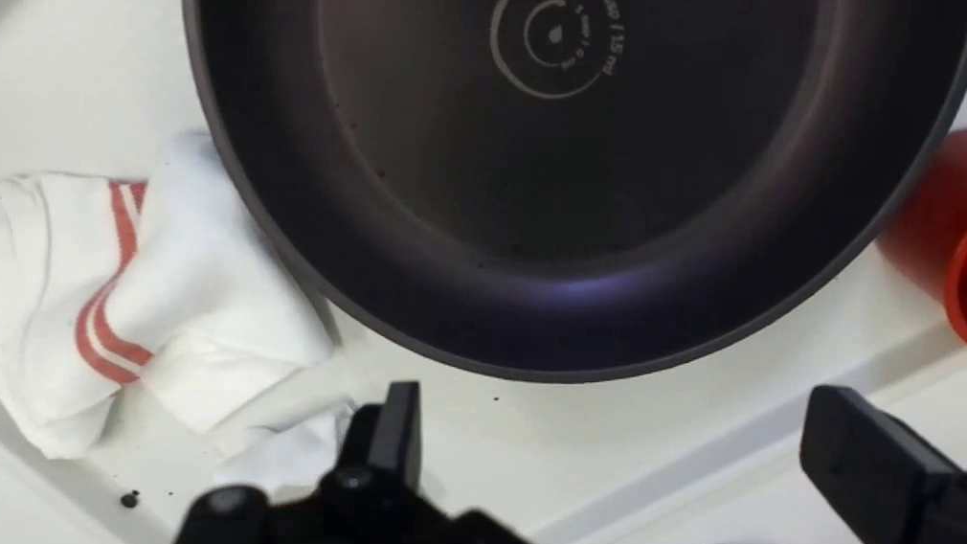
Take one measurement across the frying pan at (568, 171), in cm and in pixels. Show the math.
True size ≈ 29.0 cm
Edges: (236, 182), (912, 182)
Size in pixels = 912 - 236 = 676 px
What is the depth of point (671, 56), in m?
0.33
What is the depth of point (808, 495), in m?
0.47
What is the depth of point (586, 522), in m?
0.47
